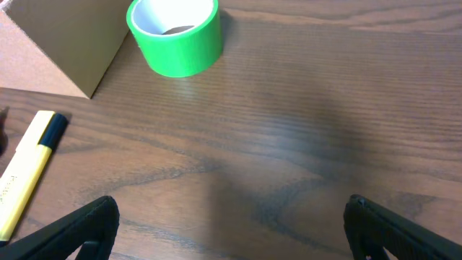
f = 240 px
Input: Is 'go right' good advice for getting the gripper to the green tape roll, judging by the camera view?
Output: no
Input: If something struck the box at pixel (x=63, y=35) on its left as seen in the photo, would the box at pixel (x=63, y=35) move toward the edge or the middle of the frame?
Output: the middle
